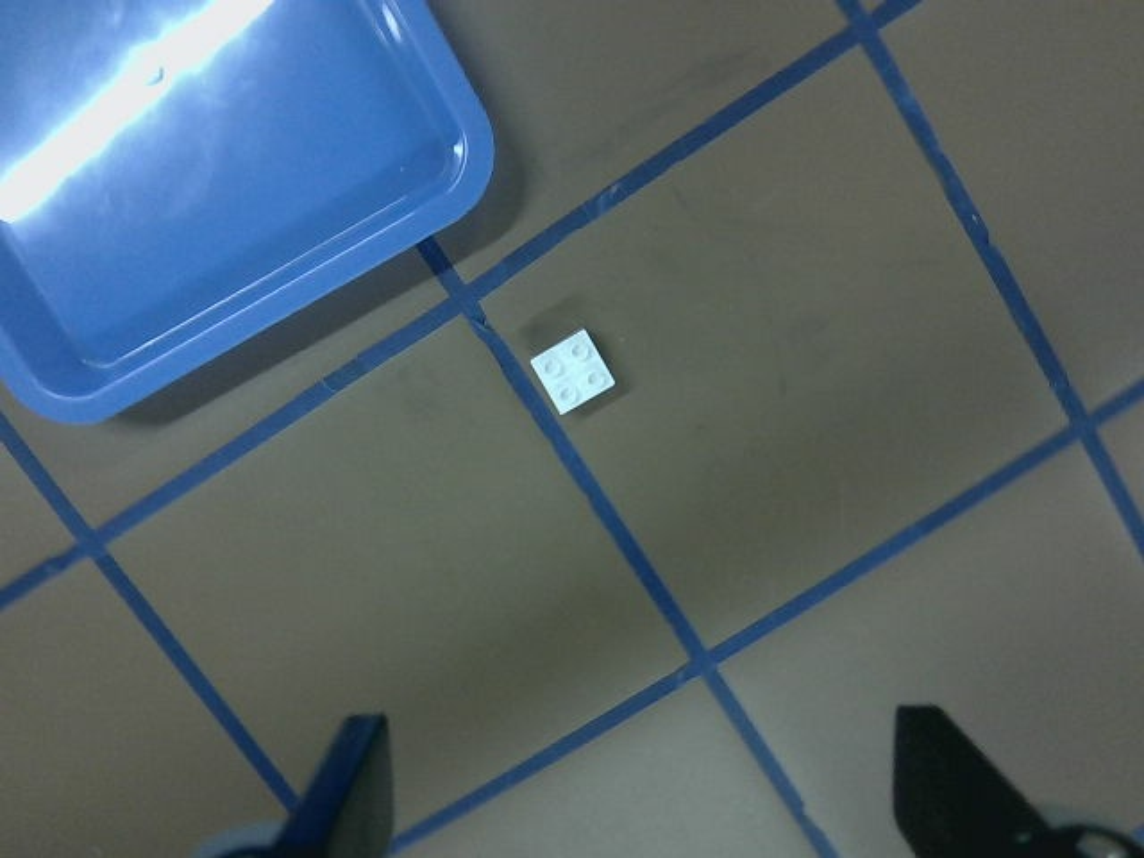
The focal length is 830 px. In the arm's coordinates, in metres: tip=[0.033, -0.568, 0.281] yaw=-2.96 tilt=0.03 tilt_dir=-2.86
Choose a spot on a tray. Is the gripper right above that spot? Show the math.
Tray: pixel (211, 161)
Spot straight below the gripper: (581, 480)
Error right in the image: about -0.181 m
Error up in the image: about 0.166 m
Image right, in the arm's axes = (cos(yaw), sin(yaw)) = (cos(-2.96), sin(-2.96)) = (-0.984, -0.181)
Image up, in the arm's axes = (-sin(yaw), cos(yaw)) = (0.181, -0.984)
Move = error right * image right + error up * image up = -0.181 * (-0.984, -0.181) + 0.166 * (0.181, -0.984) = (0.208, -0.131) m
Goal = tip + move = (0.033, -0.568) + (0.208, -0.131) = (0.241, -0.699) m
Distance to move = sqrt(0.208^2 + (-0.131)^2) = 0.246 m
Lined up (within 0.02 m)? 0.246 >= 0.02, so no
